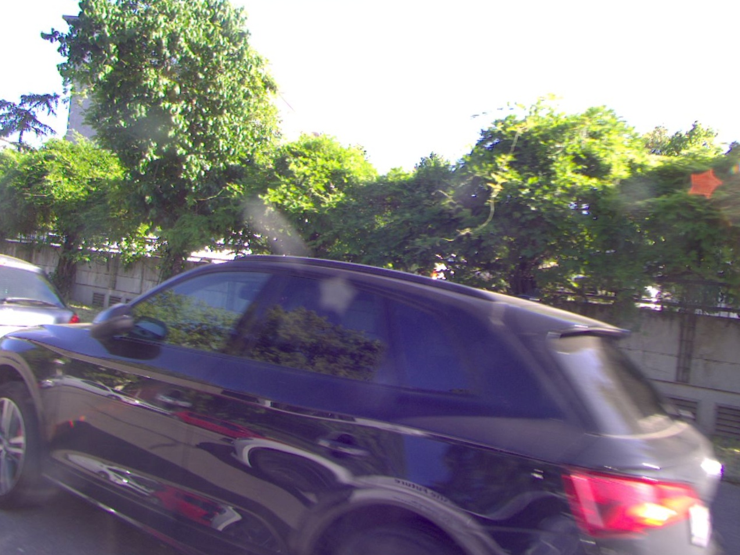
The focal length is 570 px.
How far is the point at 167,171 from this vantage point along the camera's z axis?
13082mm

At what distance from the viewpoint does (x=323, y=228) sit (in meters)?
11.3

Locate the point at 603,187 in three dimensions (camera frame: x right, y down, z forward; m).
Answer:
(3.13, -1.16, 7.53)

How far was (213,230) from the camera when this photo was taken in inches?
476

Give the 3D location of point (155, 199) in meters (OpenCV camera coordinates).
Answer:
(-4.47, -1.56, 12.38)

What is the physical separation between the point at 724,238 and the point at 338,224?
21.0 ft

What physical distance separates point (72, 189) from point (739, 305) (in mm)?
16168

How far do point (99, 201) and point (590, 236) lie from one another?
13869 millimetres

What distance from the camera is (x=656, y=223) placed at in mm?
7485

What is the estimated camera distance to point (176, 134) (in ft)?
38.9

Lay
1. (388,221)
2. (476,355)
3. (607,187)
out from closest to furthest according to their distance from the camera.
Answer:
(476,355) → (607,187) → (388,221)

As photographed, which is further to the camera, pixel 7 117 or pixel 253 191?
pixel 7 117

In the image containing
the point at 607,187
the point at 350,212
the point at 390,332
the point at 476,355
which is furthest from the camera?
the point at 350,212

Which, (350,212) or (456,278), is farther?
(350,212)

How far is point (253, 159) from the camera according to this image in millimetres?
12744

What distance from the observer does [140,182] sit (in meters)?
12.3

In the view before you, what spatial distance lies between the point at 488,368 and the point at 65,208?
17.3 m

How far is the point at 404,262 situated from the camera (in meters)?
9.93

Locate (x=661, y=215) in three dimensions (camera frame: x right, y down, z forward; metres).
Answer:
(3.92, -0.80, 7.51)

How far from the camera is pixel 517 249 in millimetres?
9525

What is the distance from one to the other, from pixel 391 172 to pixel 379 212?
2.49ft

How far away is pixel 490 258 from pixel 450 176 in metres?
1.76
